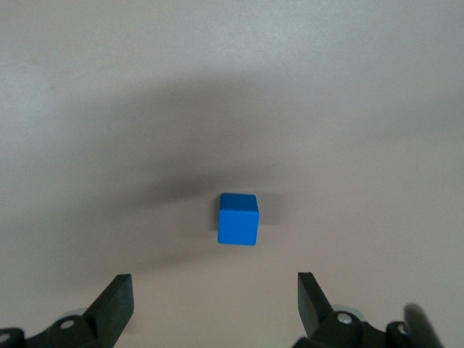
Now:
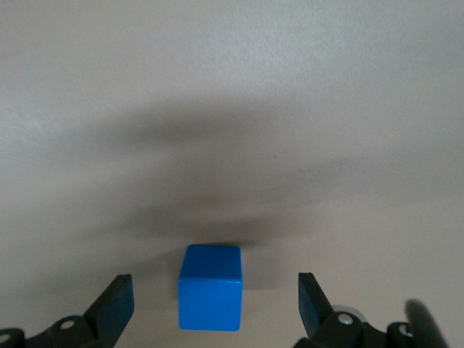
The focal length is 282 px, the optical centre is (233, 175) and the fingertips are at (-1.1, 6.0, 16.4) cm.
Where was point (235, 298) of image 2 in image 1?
[254, 223]
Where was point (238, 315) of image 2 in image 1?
[255, 234]
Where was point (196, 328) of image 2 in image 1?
[228, 242]
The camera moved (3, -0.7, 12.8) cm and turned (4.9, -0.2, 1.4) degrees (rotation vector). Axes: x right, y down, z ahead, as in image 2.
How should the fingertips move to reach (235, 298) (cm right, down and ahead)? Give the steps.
Same point in image 1: (254, 223)
Lens distortion: small
Corrected for the turn = (254, 223) rotated by (-4.9, 0.2, -1.4) degrees = (257, 248)
Disparity in y = 248 - 298 = -50 px
Pixels from centre = 248 - 175 = 73 px
Depth = (focal length · move down - pixels from centre · move ahead) / disparity = (282 · (-0.7) - 73 · 12.8) / (-50) = (-197.4 - 934.4) / (-50) = -1131.8 / (-50) = 22.6 cm
Right of the camera = (x - centre x) · depth / focal length = (235 - 233) · 22.6 / 282 = 0.2 cm
Down from the camera = (y - centre y) · depth / focal length = (298 - 175) · 22.6 / 282 = 9.9 cm
From the fingertips = (right, down, depth) - fingertips = (0.2, 9.9, 22.6) - (-1.1, 6.0, 16.4) = (1.3, 3.9, 6.2) cm
Between the fingers? no
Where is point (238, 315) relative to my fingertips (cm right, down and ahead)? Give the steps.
Same point in image 1: (255, 234)
Lens distortion: small
Corrected for the turn = (255, 234) rotated by (-4.9, 0.2, -1.4) degrees = (258, 259)
Disparity in y = 259 - 315 = -56 px
Pixels from centre = 259 - 175 = 84 px
Depth = (focal length · move down - pixels from centre · move ahead) / disparity = (282 · (-0.7) - 84 · 12.8) / (-56) = (-197.4 - 1075.2) / (-56) = -1272.6 / (-56) = 22.7 cm
Right of the camera = (x - centre x) · depth / focal length = (238 - 233) · 22.7 / 282 = 0.4 cm
Down from the camera = (y - centre y) · depth / focal length = (315 - 175) · 22.7 / 282 = 11.3 cm
From the fingertips = (right, down, depth) - fingertips = (0.4, 11.3, 22.7) - (-1.1, 6.0, 16.4) = (1.5, 5.3, 6.3) cm
Between the fingers? no
